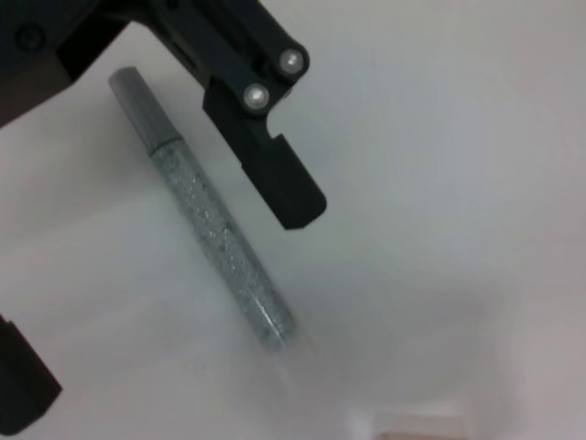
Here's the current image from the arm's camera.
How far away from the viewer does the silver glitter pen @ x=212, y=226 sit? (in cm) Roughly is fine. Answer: 19 centimeters or so.
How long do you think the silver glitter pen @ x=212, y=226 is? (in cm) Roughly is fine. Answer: About 11 centimeters, I think.
